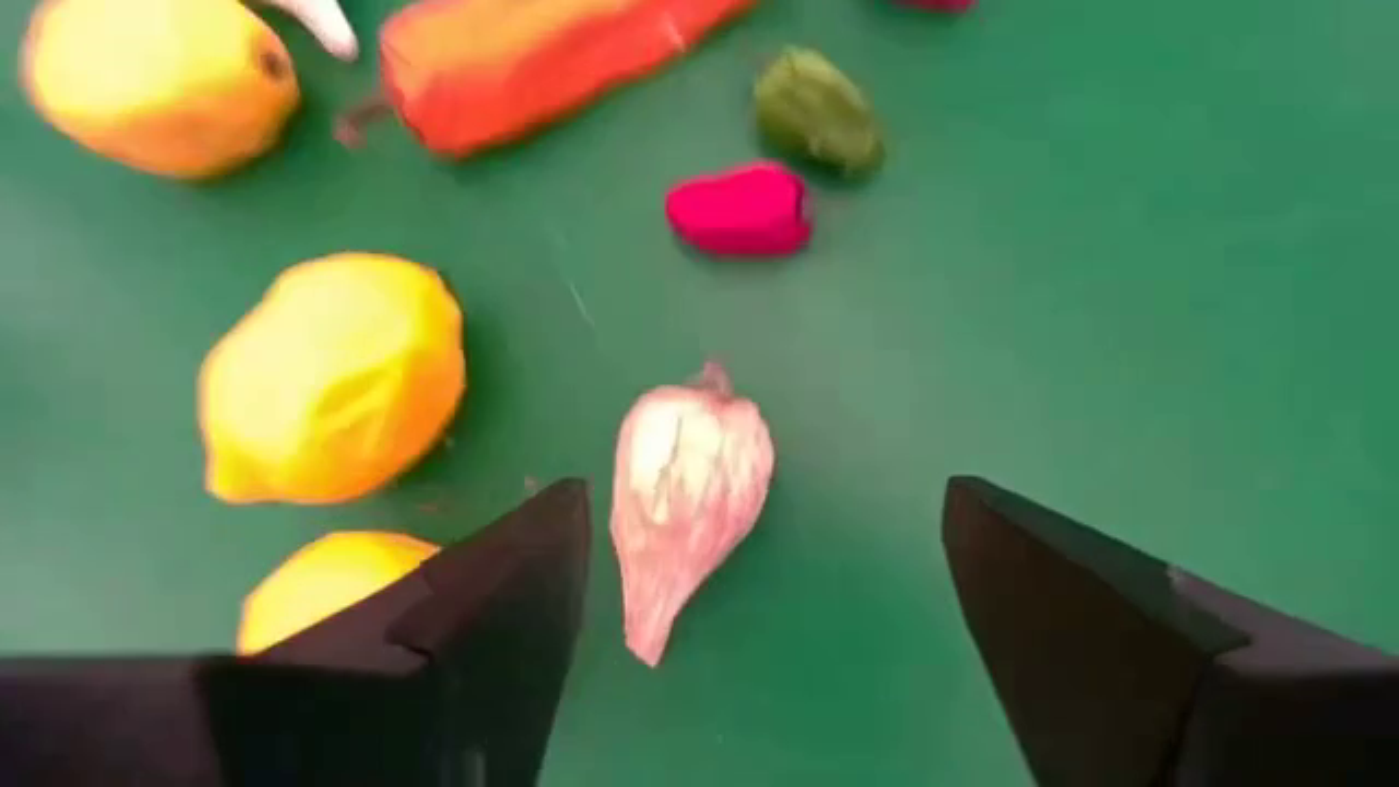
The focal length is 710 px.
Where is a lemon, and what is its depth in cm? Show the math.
Position in the image: (333, 374)
Edges: (332, 256), (332, 501)
Size in the image = 501 - 256 = 245 px
Actual size ≈ 5.9 cm
Depth = focal length · actual size / size in the image = 710 · 5.9 / 245 = 17.1 cm
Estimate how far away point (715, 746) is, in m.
0.180
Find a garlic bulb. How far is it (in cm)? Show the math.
Position in the image: (691, 477)
Edges: (614, 466), (731, 548)
Size in the image = √((731 - 614)² + (548 - 466)²) = 143 px
Actual size ≈ 3.3 cm
Depth = focal length · actual size / size in the image = 710 · 3.3 / 143 = 16.4 cm
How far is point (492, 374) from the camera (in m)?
0.205
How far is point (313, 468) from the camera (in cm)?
15.8
